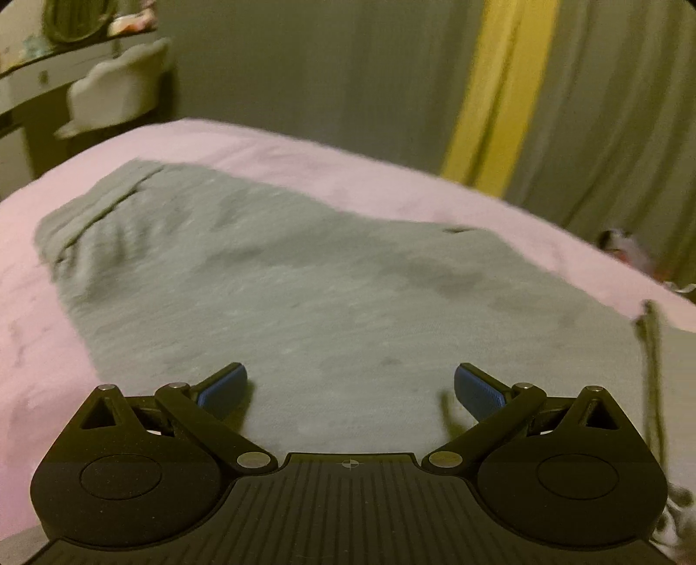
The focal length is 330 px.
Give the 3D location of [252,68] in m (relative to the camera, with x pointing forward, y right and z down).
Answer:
(1.039, -0.386, -0.874)

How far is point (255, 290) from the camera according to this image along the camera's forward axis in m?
0.199

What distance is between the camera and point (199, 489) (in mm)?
49

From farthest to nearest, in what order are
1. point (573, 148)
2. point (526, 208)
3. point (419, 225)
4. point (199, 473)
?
point (526, 208) > point (573, 148) > point (419, 225) > point (199, 473)

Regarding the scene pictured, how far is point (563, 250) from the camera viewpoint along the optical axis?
0.352 m

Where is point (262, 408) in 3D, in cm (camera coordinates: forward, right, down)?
(15.0, -4.3, 5.9)

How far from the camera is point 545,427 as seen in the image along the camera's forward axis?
0.081 meters

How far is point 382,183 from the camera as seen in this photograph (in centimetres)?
40.6

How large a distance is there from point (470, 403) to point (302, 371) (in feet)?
0.291

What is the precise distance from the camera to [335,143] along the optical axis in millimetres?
1170

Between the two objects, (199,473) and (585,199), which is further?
(585,199)

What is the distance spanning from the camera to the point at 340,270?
215mm

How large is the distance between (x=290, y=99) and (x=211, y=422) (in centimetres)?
128.7

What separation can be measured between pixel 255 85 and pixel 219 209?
1179mm

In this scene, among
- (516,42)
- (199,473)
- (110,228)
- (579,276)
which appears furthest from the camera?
(516,42)

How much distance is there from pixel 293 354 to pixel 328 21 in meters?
1.178

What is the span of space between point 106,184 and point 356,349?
22.8cm

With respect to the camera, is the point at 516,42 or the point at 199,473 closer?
the point at 199,473

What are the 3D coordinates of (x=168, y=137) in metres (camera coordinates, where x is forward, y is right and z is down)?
(0.446, -0.306, -0.257)

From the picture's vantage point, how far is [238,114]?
46.88 inches

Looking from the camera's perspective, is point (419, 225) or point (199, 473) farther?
point (419, 225)

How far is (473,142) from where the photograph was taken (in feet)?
3.293

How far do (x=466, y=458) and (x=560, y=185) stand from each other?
4.212 feet
